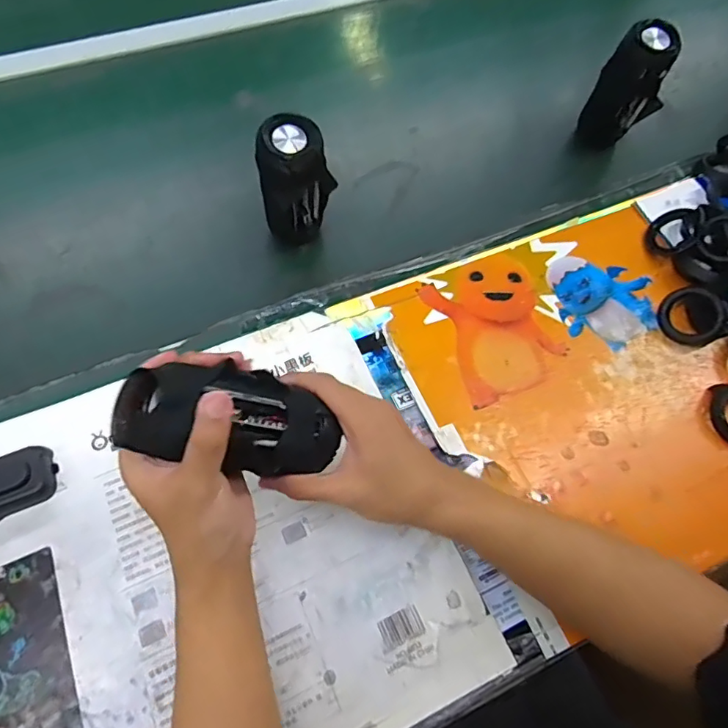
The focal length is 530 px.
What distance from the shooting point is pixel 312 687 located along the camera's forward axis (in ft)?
1.41

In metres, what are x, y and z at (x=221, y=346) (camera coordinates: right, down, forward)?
(-0.148, -0.019, 0.543)

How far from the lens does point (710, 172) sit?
669 millimetres

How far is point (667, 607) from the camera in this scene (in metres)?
0.40

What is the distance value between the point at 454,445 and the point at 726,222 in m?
0.40

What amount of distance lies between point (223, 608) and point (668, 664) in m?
0.32

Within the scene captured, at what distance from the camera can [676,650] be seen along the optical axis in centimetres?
40.0

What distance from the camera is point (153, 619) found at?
0.44 m

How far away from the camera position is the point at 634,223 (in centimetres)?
64.3

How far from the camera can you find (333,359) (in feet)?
1.78

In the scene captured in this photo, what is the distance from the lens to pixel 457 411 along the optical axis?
530mm

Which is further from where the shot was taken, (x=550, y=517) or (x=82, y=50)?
(x=82, y=50)

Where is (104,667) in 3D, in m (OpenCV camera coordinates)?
(-0.204, 0.237, 0.423)

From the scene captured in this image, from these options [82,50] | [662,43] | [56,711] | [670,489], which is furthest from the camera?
[82,50]

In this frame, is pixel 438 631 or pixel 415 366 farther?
pixel 415 366

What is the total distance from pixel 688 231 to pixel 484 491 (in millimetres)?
428

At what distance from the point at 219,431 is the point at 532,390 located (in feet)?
1.09

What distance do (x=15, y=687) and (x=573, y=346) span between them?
1.911ft

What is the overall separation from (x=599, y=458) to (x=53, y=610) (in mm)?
502

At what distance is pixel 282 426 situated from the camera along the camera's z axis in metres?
0.39

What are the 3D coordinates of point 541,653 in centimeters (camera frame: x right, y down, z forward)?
(14.5, 23.6, 45.3)

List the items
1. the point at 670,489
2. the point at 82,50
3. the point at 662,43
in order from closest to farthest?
the point at 670,489 < the point at 662,43 < the point at 82,50

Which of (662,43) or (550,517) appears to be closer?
(550,517)
